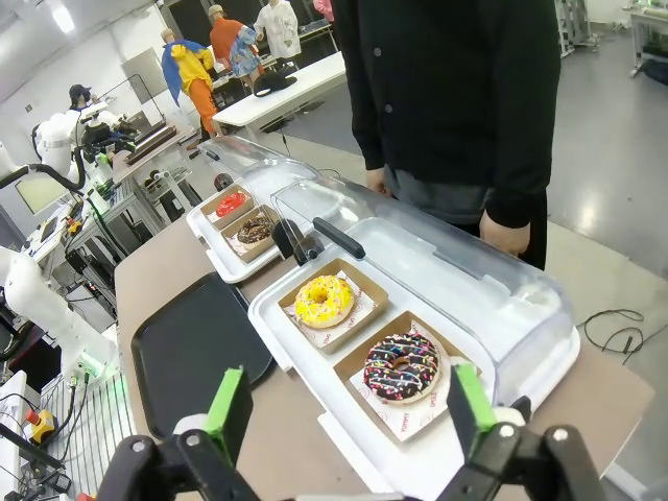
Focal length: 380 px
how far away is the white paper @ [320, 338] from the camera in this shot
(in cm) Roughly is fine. 55 cm.
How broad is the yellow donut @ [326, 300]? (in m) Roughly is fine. 0.09 m.
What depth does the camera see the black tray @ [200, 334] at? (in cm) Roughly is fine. 66 cm.
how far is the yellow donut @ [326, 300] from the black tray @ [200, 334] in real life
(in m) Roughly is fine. 0.26 m.
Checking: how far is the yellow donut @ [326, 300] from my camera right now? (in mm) 592 mm.
